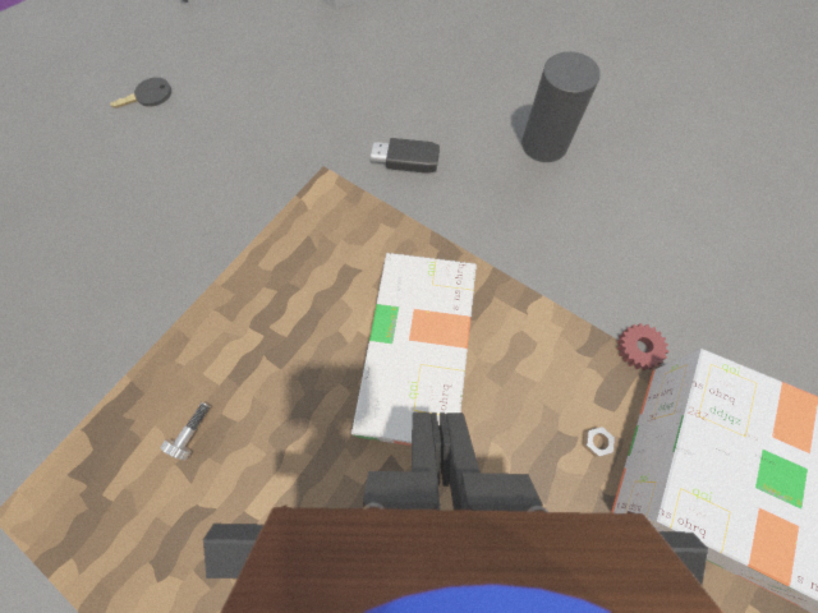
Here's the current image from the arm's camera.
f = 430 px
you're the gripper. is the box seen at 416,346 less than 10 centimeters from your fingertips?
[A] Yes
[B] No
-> [A]
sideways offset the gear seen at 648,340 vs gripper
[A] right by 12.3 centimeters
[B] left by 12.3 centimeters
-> [A]
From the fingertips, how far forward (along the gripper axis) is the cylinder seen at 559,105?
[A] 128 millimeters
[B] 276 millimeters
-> [A]
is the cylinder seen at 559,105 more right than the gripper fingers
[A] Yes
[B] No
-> [A]
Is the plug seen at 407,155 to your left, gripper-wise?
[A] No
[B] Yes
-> [B]
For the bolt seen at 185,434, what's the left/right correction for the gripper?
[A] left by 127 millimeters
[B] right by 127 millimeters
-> [A]
